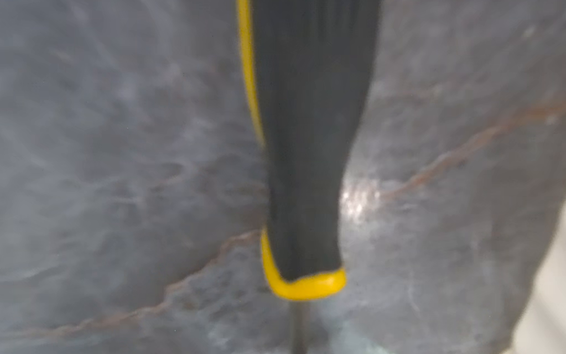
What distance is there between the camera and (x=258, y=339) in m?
0.080

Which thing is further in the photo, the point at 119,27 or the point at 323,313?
the point at 323,313

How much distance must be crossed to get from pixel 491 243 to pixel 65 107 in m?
0.082

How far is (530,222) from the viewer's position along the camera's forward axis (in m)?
0.075

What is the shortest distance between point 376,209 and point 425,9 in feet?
0.103

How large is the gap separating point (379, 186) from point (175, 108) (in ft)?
0.122

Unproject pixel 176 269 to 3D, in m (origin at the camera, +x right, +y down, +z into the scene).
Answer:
(-0.020, 0.017, 0.070)

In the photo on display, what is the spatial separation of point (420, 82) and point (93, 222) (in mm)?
59

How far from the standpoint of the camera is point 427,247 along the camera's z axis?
7.5 cm

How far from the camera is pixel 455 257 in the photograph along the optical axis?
0.077m

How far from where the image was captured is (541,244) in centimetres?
7.8

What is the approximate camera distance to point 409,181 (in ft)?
0.224

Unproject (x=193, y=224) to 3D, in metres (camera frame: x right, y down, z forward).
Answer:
(-0.016, 0.008, 0.067)

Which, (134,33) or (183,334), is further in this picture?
(183,334)

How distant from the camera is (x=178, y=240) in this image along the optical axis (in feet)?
0.222

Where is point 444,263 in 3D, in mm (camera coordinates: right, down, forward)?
(35, 18, 78)

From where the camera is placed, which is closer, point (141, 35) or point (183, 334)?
point (141, 35)

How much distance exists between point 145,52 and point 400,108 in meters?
0.040

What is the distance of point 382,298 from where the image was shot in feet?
0.262

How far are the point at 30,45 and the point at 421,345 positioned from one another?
95 millimetres

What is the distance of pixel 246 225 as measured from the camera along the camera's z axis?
6.8 cm
